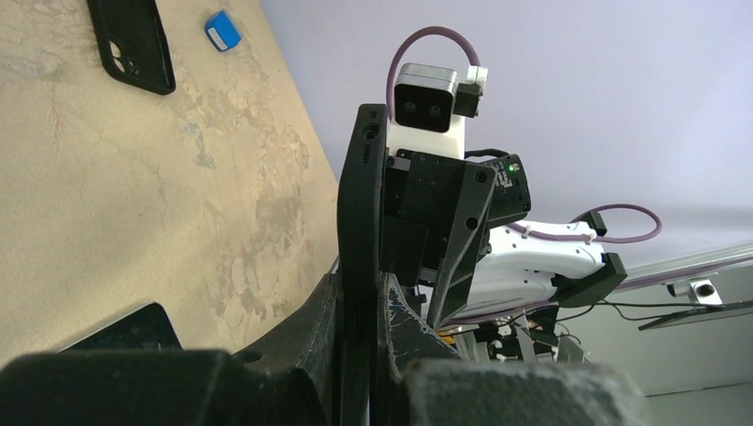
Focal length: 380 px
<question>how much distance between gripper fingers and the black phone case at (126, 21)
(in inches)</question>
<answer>15.9 inches</answer>
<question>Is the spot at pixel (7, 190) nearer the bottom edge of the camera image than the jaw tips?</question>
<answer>no</answer>
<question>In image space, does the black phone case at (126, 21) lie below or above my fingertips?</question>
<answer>above</answer>
